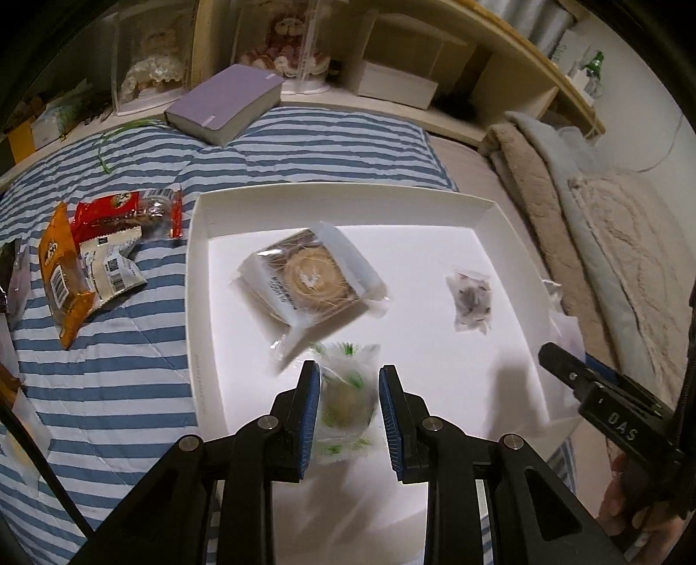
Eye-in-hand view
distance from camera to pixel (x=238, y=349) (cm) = 17
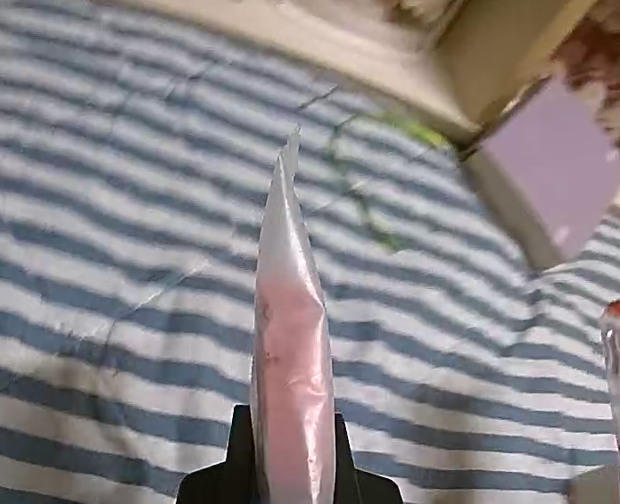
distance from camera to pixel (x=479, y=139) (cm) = 38
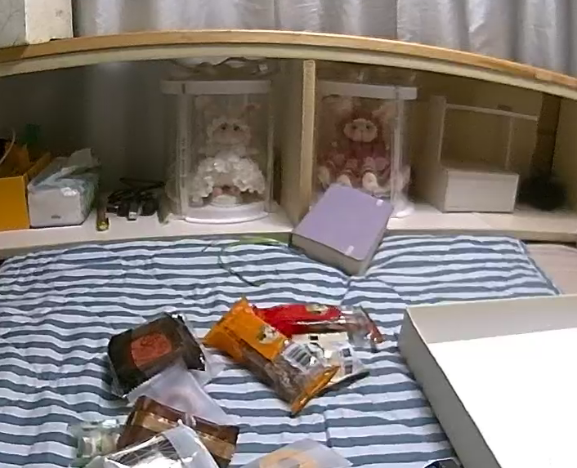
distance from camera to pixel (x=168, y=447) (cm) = 34
